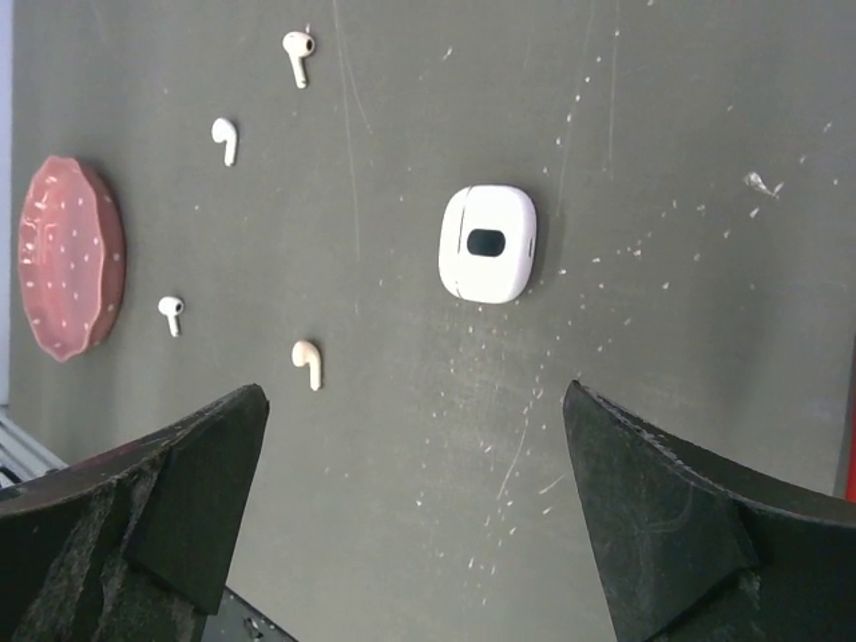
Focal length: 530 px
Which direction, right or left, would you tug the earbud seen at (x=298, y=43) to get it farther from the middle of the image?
left
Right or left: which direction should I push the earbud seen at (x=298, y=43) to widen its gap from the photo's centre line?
left
